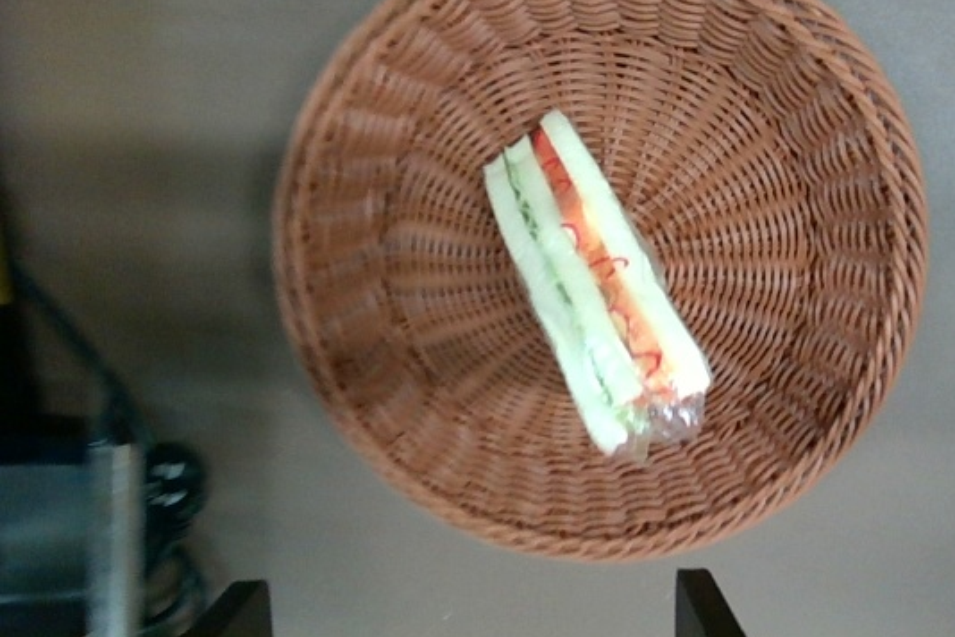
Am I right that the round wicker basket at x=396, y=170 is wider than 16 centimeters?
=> Yes.
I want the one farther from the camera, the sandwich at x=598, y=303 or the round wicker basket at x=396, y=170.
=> round wicker basket
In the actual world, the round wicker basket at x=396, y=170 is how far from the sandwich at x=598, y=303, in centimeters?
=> 13.9
